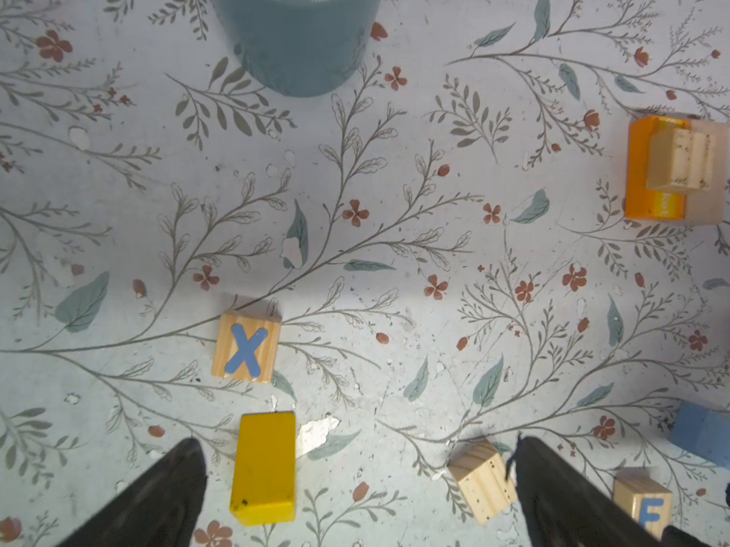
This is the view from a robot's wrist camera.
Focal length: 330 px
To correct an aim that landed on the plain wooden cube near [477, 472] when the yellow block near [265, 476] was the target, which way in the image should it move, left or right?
left
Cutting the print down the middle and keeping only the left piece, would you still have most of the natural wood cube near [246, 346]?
yes
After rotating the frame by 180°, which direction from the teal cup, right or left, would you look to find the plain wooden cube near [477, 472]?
left
